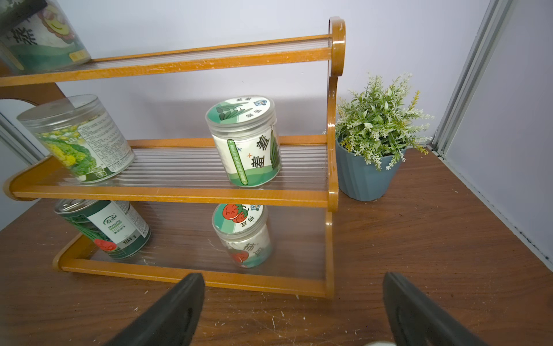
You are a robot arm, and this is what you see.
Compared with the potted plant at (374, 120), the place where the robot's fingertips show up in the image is lower.
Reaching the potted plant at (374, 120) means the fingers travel 148 mm right, 18 mm up and 269 mm forward.
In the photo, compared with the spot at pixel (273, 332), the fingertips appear higher.
